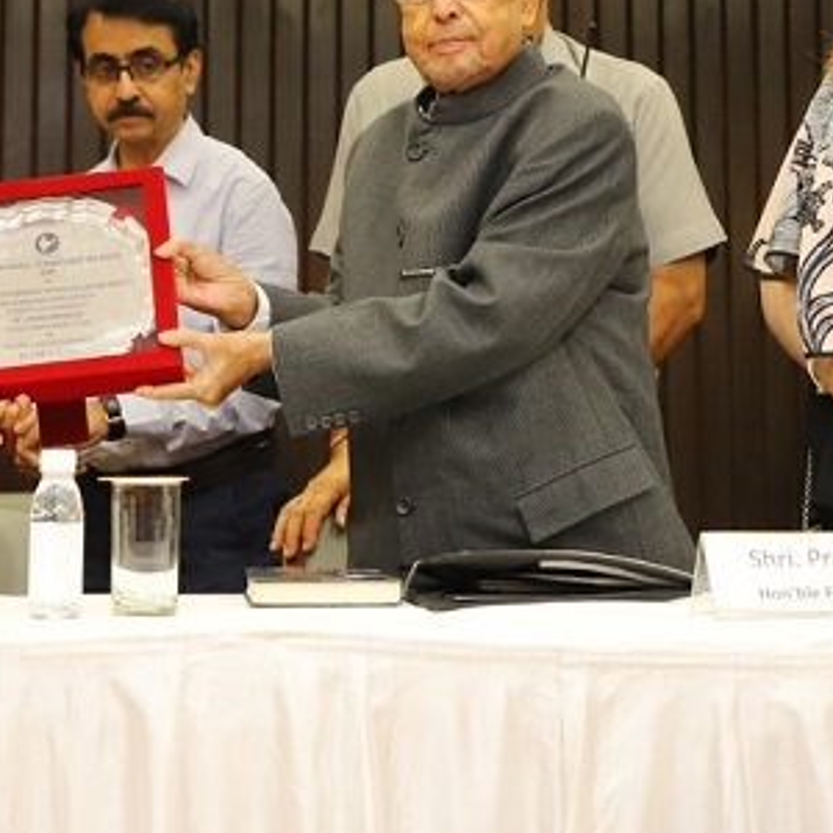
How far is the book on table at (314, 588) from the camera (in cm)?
200.2
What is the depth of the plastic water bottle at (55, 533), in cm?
197.1
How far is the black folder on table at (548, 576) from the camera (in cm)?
216.6
